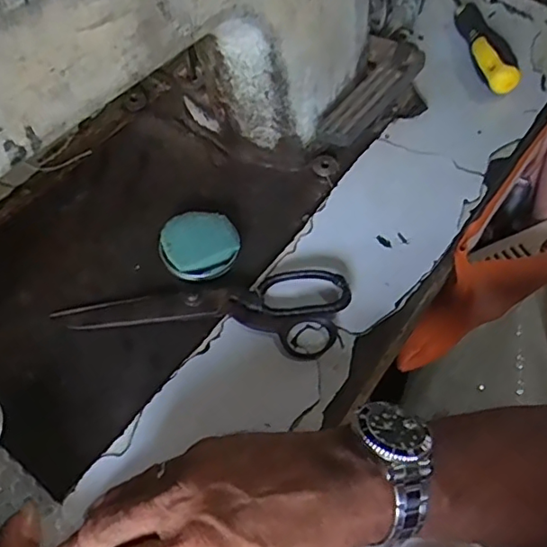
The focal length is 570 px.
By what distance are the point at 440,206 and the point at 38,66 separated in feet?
0.98

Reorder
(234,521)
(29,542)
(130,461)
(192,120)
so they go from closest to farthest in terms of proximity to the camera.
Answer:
(234,521), (29,542), (130,461), (192,120)

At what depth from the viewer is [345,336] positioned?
37.5 cm

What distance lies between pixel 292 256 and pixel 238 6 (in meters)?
0.16

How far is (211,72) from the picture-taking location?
390mm

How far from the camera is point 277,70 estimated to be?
372 mm

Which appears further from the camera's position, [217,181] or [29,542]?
[217,181]

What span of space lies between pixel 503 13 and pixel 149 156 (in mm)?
379

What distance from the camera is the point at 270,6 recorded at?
1.087 ft

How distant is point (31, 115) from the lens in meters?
0.24

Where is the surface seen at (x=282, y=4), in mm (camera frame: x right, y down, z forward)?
(6, -155, 339)

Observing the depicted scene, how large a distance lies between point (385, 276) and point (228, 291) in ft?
0.36

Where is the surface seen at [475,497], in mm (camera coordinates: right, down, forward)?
(104, 116, 281)

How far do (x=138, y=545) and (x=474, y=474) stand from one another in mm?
169

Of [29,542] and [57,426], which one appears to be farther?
[57,426]

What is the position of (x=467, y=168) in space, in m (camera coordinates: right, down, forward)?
(0.154, -0.083, 0.449)

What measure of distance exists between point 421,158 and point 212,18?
220 mm

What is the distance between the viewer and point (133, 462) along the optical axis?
0.33 meters

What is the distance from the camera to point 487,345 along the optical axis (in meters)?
0.88

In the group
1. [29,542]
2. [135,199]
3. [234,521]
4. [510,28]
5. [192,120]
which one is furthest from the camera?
[510,28]

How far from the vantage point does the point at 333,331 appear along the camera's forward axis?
37.1 cm

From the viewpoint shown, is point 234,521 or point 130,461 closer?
point 234,521

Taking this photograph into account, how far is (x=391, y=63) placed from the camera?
1.457 ft
